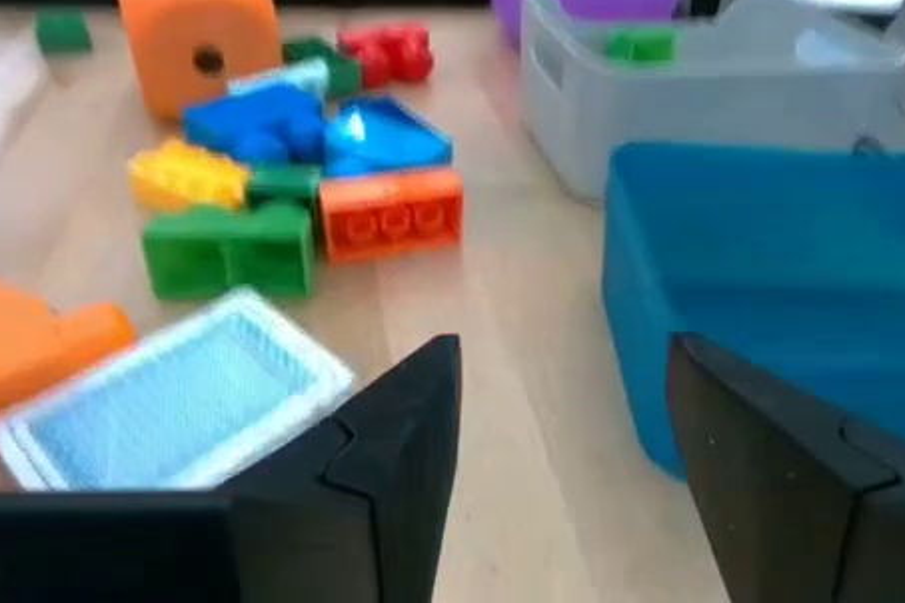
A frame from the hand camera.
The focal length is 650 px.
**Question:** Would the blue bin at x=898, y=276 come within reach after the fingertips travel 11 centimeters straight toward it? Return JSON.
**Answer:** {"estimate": false}

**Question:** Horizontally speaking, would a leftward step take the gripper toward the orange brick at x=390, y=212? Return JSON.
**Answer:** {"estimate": true}

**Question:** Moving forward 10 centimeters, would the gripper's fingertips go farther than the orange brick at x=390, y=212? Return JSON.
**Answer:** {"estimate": false}

